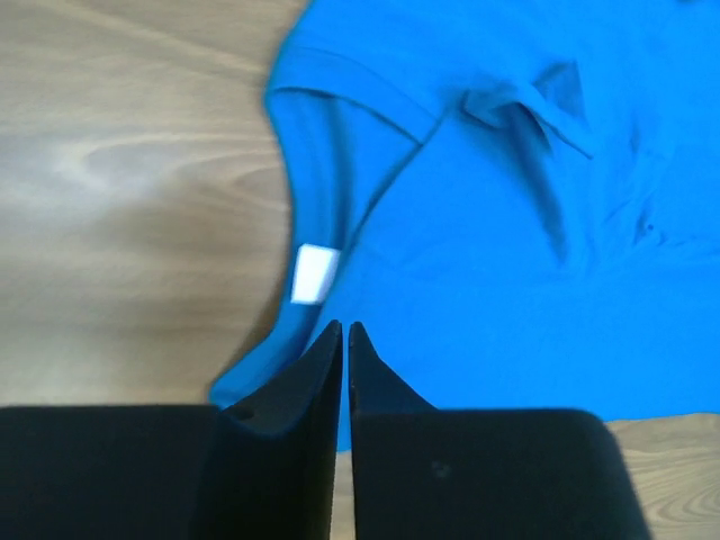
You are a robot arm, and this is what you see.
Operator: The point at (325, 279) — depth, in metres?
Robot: 0.203
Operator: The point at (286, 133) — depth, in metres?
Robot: 0.193
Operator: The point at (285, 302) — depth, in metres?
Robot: 0.200
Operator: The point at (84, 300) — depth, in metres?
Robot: 0.174
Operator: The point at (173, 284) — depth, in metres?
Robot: 0.186
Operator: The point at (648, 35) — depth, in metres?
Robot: 0.266
